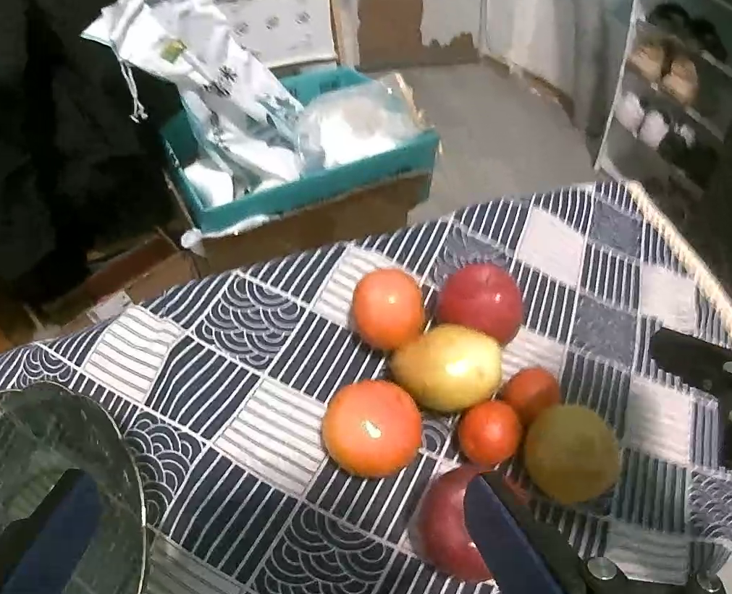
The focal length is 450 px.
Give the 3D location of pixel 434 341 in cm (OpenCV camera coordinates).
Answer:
(4.7, 2.9, 30.2)

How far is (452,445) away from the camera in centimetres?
31.2

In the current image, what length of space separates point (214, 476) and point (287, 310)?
0.502 ft

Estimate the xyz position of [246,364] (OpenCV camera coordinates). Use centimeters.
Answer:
(-9.2, 5.2, 33.3)

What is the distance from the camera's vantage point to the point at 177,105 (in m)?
0.597

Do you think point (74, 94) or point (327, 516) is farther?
point (74, 94)

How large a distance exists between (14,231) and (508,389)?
1.936ft

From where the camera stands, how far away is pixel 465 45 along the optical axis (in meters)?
1.690

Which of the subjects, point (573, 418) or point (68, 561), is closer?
point (68, 561)

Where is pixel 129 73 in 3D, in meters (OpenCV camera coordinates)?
(-0.255, -0.269, 0.414)

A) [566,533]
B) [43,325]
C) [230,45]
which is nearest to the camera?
[566,533]

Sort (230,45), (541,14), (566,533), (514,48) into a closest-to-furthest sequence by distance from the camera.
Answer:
(566,533)
(230,45)
(541,14)
(514,48)

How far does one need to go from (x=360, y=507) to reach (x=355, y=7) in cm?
166.4

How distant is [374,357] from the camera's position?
0.355 metres

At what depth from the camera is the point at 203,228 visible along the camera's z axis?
0.505m

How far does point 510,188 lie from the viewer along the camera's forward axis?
114.0 cm

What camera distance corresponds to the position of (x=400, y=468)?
0.269m

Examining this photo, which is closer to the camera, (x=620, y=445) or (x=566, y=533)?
(x=566, y=533)

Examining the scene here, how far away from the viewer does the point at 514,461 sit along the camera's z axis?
0.301 meters

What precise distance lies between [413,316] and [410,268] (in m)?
0.083

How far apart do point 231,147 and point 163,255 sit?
27.0 cm

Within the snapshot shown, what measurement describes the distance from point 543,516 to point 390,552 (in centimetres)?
11.4

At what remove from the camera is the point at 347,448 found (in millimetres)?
258
